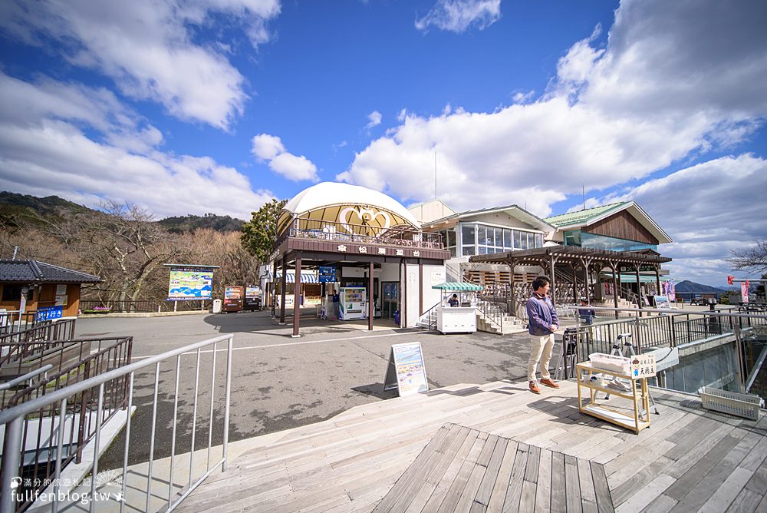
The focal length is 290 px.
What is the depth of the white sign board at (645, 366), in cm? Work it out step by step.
Opposite edges: (630, 366), (656, 366)
Actual size ≈ 30.1 cm
Size in pixels = 656 − 630 = 26 px
Distance = focal length × actual size / size in pixels = 290 × 30.1 / 26 = 335.7 cm
